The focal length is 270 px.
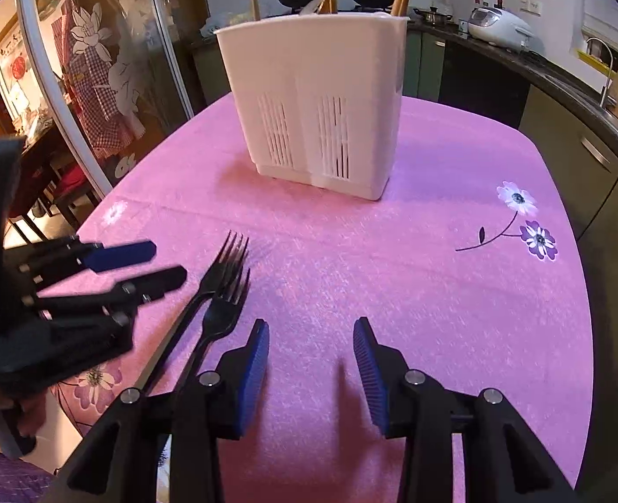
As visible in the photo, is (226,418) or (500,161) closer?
(226,418)

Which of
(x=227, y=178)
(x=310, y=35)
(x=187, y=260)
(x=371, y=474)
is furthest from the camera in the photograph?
(x=227, y=178)

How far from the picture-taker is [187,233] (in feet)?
0.766

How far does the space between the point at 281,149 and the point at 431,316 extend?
184mm

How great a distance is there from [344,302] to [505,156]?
30.4 centimetres

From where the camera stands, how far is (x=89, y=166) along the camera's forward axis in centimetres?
54.3

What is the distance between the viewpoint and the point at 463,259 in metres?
0.189

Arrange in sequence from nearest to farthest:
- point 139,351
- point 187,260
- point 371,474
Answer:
point 371,474, point 139,351, point 187,260

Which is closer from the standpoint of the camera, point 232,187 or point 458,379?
point 458,379

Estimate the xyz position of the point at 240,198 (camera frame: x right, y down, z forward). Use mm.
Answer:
(-66, -52, 254)

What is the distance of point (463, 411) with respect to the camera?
0.205ft

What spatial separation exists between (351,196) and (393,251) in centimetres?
6.9

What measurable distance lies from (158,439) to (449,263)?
208mm

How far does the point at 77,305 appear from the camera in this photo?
0.093 metres

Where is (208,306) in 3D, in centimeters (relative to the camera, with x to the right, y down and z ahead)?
(-7.4, 4.0, 18.6)

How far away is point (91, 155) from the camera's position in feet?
1.777

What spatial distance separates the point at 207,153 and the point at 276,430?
1.046 ft

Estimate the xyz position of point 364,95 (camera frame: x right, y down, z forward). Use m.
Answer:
(0.037, -0.104, 0.156)

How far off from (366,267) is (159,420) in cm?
16.4

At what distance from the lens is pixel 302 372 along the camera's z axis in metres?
0.152

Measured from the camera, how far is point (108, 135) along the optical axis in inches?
31.92

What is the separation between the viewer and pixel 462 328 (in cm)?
15.7

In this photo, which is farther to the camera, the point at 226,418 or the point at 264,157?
the point at 264,157
